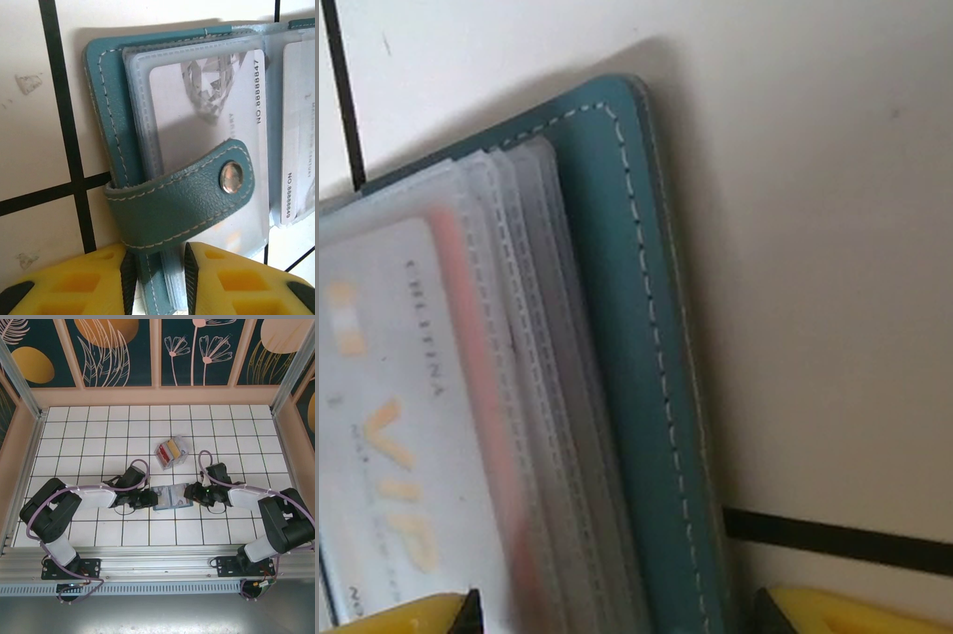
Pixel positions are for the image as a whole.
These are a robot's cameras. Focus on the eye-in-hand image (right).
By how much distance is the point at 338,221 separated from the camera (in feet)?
0.35

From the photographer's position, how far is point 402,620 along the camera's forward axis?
0.258 ft

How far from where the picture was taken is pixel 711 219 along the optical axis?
0.283 ft

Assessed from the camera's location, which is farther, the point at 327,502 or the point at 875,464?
the point at 327,502

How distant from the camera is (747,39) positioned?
80 mm

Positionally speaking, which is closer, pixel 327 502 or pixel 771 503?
pixel 771 503

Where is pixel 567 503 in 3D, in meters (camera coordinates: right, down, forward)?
(-0.008, 0.023, 0.088)

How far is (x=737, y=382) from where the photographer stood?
0.289 ft

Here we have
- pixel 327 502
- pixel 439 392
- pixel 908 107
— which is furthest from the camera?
pixel 327 502

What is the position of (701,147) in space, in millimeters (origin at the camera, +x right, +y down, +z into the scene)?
(7, -19, 86)

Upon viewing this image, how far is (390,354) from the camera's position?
0.337 ft

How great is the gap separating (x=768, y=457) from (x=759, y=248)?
0.03 metres

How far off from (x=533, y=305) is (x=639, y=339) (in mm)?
13

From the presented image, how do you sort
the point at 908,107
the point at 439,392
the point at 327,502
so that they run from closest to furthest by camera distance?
the point at 908,107 → the point at 439,392 → the point at 327,502

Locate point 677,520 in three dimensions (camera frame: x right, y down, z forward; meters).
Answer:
(0.005, 0.025, 0.090)

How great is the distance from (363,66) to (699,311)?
0.233 feet

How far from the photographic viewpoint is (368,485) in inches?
4.56

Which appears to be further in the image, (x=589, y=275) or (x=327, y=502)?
(x=327, y=502)

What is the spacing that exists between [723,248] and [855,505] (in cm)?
3.2

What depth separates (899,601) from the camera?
0.08m

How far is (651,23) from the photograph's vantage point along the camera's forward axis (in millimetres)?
87

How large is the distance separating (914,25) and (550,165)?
0.04 metres
